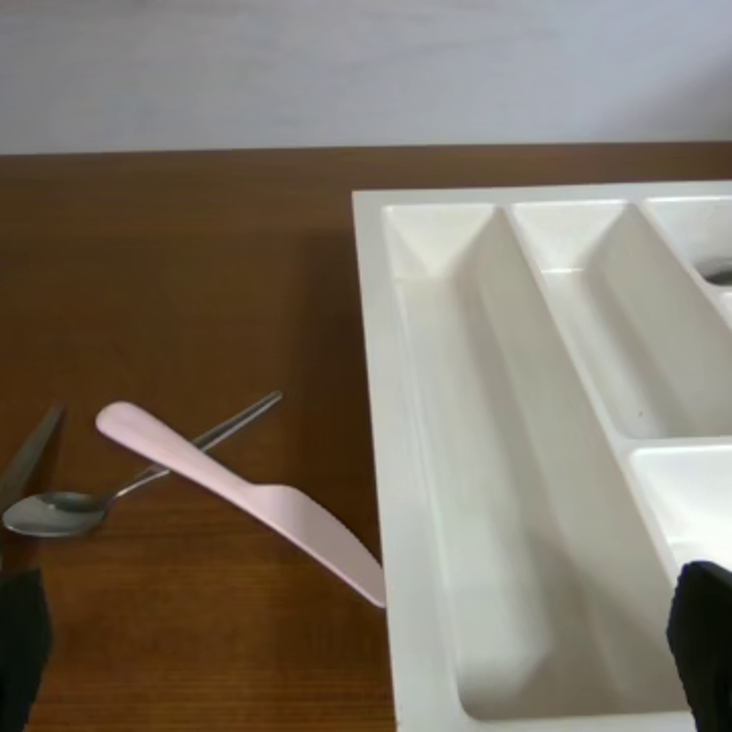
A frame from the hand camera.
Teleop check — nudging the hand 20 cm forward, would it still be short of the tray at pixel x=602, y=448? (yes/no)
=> No.
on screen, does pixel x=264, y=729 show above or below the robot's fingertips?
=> Below.
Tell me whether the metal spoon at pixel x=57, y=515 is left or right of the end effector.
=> left
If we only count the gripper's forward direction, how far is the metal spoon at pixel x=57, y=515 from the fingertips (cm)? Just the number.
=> 15.2
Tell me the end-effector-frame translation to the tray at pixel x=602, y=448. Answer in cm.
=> right by 9.5 / down by 7.1 / forward by 14.9
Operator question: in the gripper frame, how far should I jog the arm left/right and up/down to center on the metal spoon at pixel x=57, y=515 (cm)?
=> left by 13.0 / down by 10.7
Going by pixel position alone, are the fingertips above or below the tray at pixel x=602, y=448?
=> Below.
